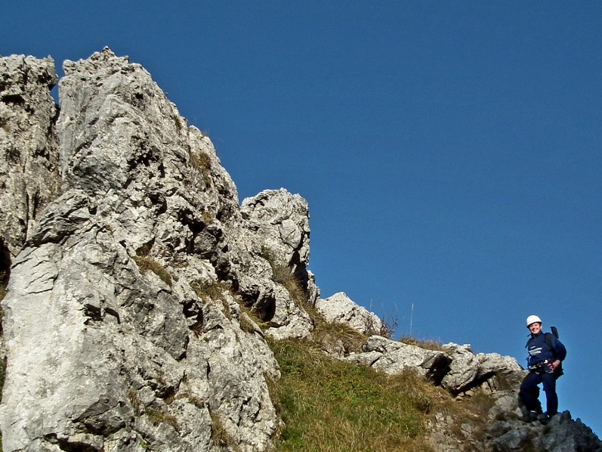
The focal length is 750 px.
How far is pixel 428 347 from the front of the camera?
25.7m

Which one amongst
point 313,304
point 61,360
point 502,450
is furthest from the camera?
point 313,304

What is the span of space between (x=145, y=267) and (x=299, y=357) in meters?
5.68

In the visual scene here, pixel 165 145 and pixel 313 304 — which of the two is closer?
pixel 165 145

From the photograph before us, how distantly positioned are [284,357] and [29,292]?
805 cm

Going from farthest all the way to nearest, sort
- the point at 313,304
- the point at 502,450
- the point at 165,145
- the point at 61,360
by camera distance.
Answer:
the point at 313,304, the point at 165,145, the point at 502,450, the point at 61,360

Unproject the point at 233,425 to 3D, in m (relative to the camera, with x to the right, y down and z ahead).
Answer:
(-1.50, 4.46, 16.69)

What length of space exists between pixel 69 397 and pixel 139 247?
6.28 meters

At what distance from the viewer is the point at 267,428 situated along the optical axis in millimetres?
17267

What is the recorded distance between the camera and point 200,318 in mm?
18553

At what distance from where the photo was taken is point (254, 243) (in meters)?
26.9

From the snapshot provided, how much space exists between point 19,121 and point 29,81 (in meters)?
2.17

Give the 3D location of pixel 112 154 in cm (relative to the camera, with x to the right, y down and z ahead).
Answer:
(-522, -197, 2112)

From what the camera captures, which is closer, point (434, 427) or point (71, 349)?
point (71, 349)

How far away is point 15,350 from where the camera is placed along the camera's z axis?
48.7 ft

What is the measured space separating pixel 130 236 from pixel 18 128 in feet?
16.8

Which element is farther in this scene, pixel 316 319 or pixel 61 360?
pixel 316 319

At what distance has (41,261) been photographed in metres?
16.7

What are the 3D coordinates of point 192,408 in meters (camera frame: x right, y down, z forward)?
(-2.29, 3.84, 15.78)

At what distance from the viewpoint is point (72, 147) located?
2258cm

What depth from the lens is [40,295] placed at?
52.3 ft

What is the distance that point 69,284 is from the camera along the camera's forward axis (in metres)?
15.9

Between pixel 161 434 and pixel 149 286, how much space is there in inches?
154
